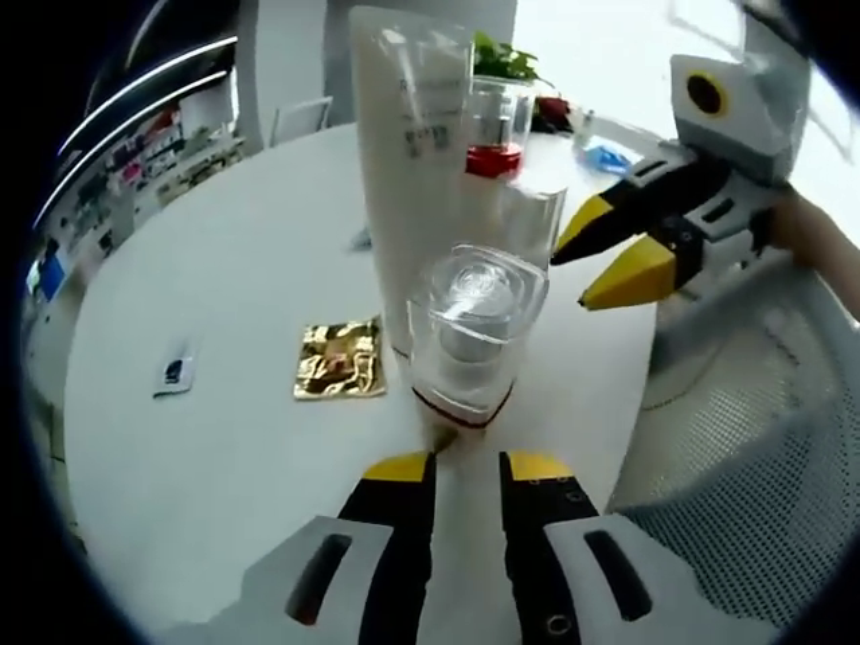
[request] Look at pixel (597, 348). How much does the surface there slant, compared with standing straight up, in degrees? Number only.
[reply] 90
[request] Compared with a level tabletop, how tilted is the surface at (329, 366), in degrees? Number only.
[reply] 0
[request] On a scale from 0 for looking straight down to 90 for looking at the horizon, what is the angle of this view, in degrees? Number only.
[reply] 41
